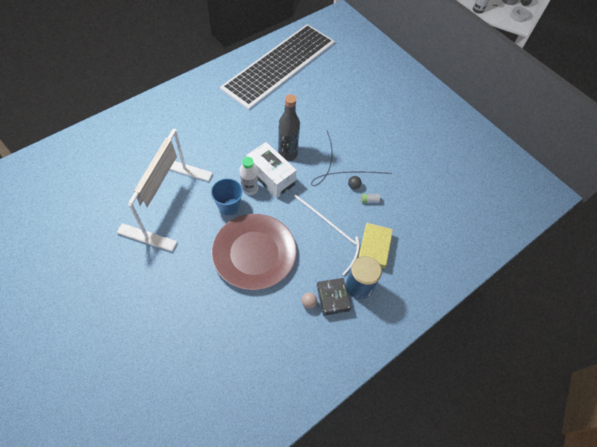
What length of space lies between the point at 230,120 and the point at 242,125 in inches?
1.69

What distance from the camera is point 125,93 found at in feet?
8.289

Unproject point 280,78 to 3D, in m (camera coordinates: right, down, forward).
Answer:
(-0.058, -0.477, 1.541)

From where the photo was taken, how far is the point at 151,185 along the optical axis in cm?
115.4

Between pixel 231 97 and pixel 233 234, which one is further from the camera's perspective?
pixel 231 97

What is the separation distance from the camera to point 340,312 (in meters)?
1.175

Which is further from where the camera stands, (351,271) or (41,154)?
(41,154)

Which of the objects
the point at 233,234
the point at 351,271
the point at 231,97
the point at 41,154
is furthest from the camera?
the point at 231,97

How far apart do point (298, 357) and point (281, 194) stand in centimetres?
46.0

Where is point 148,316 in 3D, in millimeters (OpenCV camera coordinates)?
(-367, 228, 1149)

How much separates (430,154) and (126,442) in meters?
1.121

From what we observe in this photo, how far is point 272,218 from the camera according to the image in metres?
1.278

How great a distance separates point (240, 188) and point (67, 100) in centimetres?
171.8

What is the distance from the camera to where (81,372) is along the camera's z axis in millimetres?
1077

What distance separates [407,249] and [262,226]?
40.1 cm

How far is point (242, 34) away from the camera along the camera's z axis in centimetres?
274.8

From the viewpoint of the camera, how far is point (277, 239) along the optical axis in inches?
49.69

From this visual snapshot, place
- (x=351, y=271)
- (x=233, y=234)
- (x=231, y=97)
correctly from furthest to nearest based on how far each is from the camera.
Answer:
(x=231, y=97), (x=233, y=234), (x=351, y=271)

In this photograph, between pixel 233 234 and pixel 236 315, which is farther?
pixel 233 234

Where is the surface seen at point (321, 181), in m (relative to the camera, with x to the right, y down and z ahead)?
(0.066, -0.123, 1.367)

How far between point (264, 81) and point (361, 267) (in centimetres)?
74.7

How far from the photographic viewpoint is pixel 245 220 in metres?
1.276

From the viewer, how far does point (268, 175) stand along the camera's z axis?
4.202 feet
